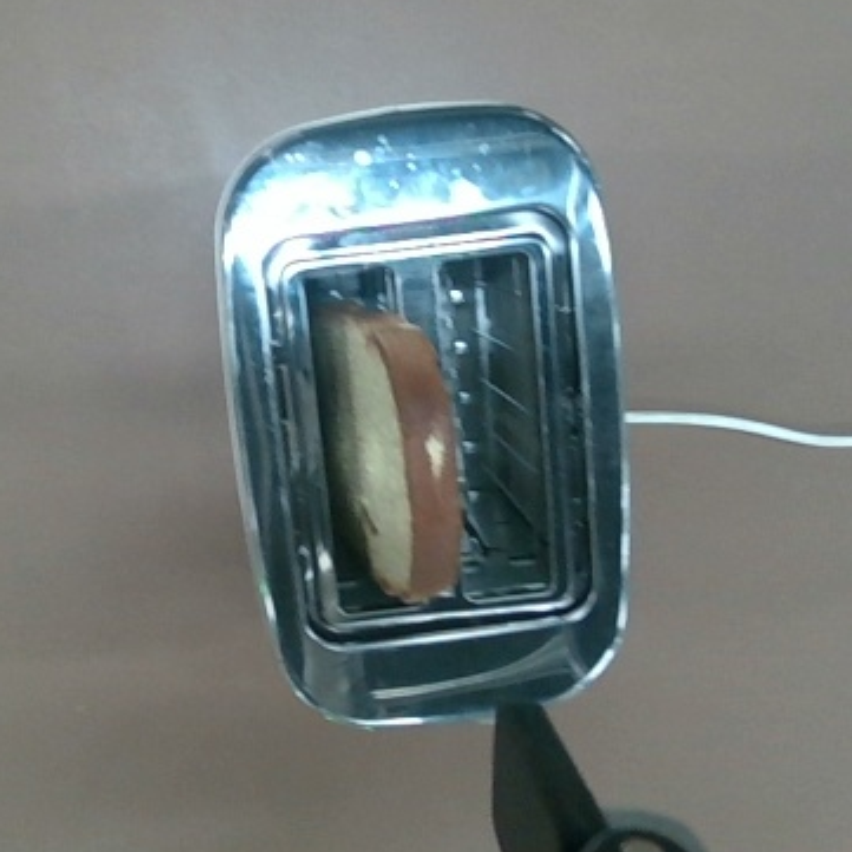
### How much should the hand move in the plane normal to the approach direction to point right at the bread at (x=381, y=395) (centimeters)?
Right by 4.2 centimeters, then up by 3.9 centimeters.

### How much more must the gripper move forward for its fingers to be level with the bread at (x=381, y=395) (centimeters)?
16.4 centimeters.

